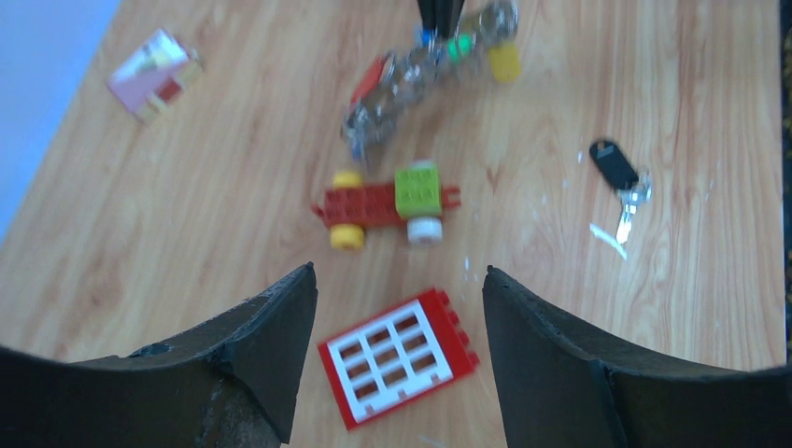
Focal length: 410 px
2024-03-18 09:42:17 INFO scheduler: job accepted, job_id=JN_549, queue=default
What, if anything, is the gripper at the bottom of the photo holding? The gripper is not holding anything.
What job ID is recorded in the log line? JN_549
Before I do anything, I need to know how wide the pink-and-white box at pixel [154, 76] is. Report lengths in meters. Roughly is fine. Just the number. 0.09
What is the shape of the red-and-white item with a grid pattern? It is rectangular.
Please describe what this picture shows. The picture shows a robot gripper's two dark fingers over a light wooden surface on which colourful toy-like pieces, a key with a dark fob and a few other small items are scattered.
